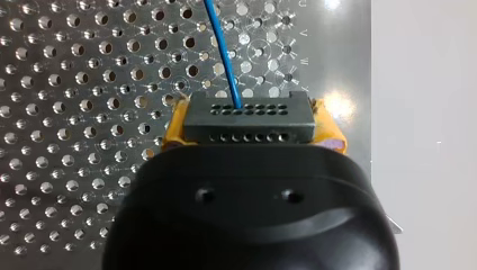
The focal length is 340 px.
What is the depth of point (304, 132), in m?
0.119
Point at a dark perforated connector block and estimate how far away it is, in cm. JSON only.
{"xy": [272, 120], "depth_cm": 11.9}
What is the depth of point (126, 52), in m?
0.244
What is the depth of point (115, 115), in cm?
25.2
